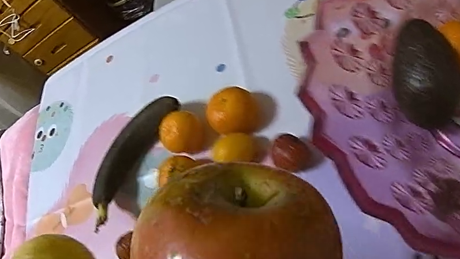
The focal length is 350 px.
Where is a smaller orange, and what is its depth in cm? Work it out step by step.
Position in the image: (182, 128)
Endpoints: (159, 131), (203, 131)
Apparent span = 203 - 159 = 44 px
Actual span ≈ 4.2 cm
Depth = focal length · actual span / apparent span = 350 · 4.2 / 44 = 33.4 cm
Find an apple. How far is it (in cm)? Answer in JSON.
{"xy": [236, 248], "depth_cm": 8.5}
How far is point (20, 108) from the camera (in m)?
1.392
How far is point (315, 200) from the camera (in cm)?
10.1
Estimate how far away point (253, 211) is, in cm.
9.3
